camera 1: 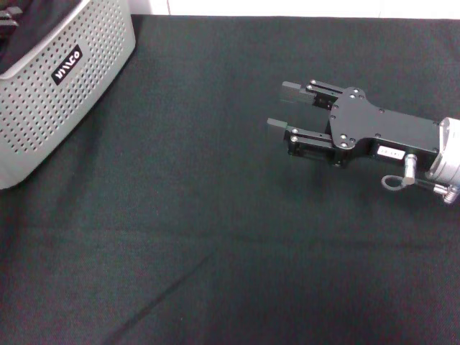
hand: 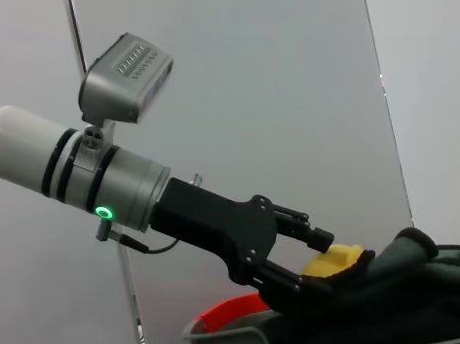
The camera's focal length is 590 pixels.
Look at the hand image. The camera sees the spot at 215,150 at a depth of 30.3 inches.
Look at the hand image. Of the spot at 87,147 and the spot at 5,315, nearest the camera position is the spot at 87,147.
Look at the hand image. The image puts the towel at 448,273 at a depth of 18.8 inches.
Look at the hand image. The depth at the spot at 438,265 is 19.0 inches.
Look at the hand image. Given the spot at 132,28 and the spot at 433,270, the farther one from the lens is the spot at 132,28.
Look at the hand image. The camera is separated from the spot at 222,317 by 26.2 inches.
